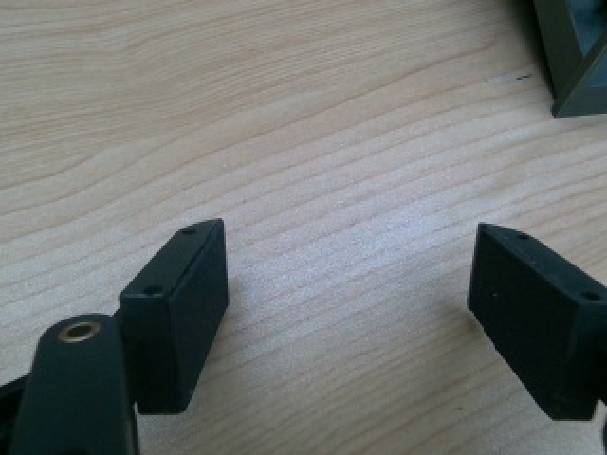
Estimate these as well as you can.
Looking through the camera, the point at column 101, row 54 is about 15.5 cm away.
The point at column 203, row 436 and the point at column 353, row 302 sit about 4.9 cm from each other.
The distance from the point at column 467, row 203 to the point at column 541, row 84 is 6.8 cm.
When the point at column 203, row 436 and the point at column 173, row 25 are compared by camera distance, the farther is the point at column 173, row 25.
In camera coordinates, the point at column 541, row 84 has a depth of 15.5 cm.
